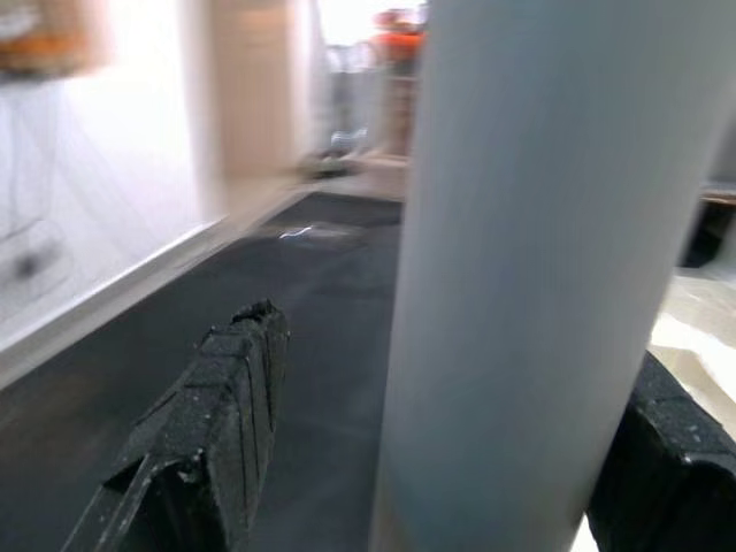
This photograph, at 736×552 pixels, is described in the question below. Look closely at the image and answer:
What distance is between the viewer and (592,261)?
0.053m

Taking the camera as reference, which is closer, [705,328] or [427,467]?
[427,467]

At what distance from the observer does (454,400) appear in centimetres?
6.3

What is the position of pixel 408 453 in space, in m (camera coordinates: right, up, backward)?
(0.006, -0.028, -0.071)

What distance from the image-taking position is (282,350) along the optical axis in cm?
9.7

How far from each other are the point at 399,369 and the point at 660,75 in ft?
0.159

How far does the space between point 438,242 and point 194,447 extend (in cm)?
4.1

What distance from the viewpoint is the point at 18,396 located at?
37.4 cm

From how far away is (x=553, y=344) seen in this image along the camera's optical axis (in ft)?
0.184

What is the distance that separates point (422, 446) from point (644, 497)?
0.031 m

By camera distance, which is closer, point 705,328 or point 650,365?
point 650,365

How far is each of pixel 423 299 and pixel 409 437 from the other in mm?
23

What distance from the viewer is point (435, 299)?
2.42 inches

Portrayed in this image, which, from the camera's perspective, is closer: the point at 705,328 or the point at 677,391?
the point at 677,391

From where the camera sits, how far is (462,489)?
0.215 ft

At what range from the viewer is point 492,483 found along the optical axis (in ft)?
0.208

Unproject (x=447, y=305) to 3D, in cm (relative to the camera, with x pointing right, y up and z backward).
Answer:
(1.0, -0.4, -6.0)

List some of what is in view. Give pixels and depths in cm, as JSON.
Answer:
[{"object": "leg", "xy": [541, 265], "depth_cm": 5.3}]
